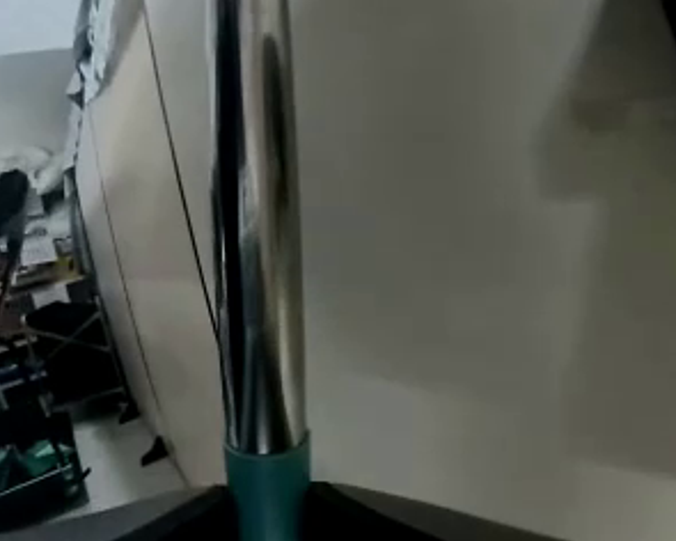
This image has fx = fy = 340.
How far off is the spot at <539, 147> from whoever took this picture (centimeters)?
14.1
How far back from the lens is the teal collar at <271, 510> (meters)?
0.085
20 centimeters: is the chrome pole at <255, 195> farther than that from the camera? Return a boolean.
false
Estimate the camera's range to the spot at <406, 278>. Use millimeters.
212
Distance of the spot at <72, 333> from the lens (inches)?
65.4
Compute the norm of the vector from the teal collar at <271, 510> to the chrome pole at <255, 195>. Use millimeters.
88
